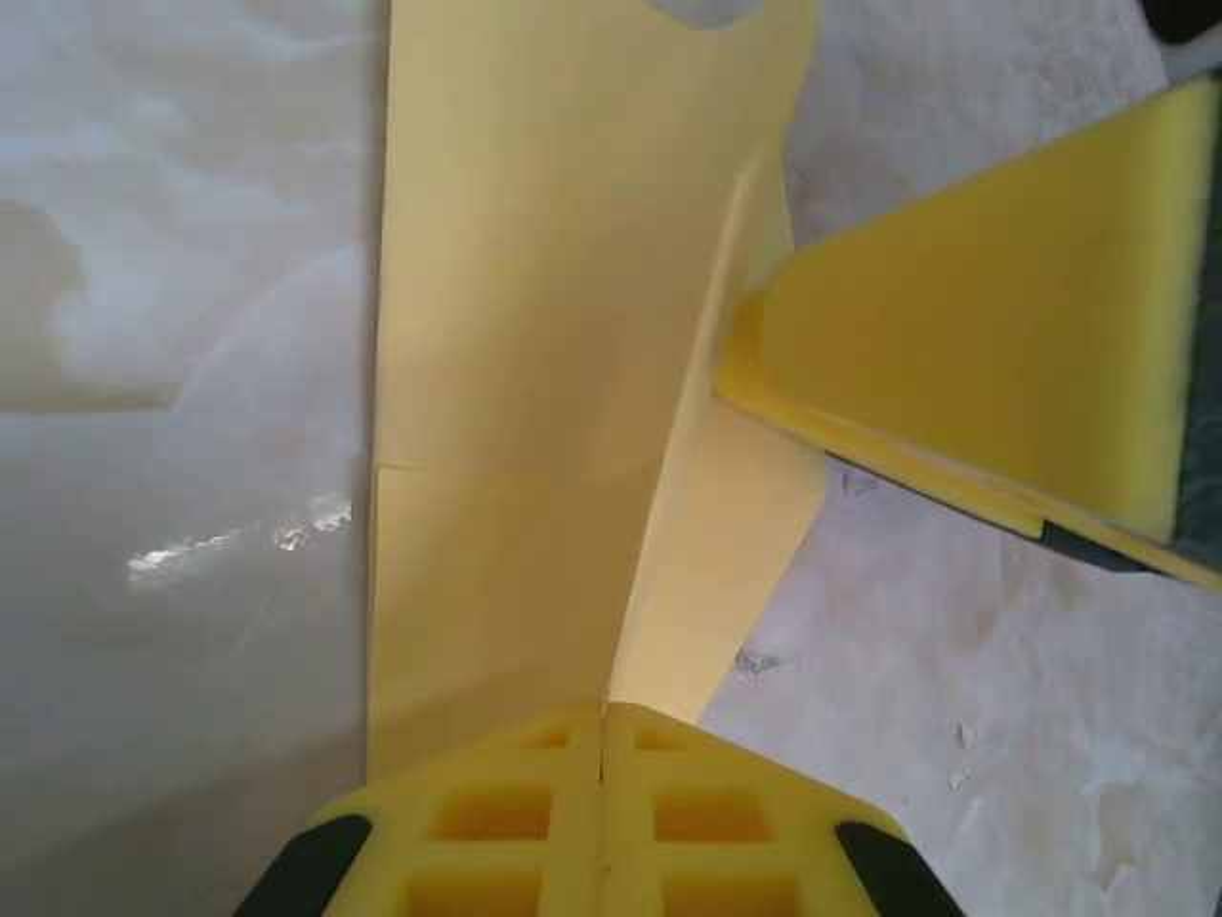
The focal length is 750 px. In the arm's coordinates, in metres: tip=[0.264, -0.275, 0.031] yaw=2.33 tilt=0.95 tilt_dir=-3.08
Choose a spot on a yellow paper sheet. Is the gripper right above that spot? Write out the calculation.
Yellow paper sheet: pixel (583, 148)
Going straight down, the gripper lands at: (528, 726)
Gap right in the image ≈ 0.004 m
Gap up in the image ≈ 0.091 m
Image right, in the arm's axes = (cos(yaw), sin(yaw)) = (cos(2.33), sin(2.33)) = (-0.688, 0.725)
Image up, in the arm's axes = (-sin(yaw), cos(yaw)) = (-0.725, -0.688)
Move = gap right · image right + gap up · image up = 0.004 · (-0.688, 0.725) + 0.091 · (-0.725, -0.688) = (-0.069, -0.060) m
Target = tip + move = (0.264, -0.275) + (-0.069, -0.060) = (0.195, -0.335) m
Length of the move = √((-0.069)² + (-0.060)²) = 0.091 m
Lined up (within 0.02 m)? 0.091 ≥ 0.02, so no
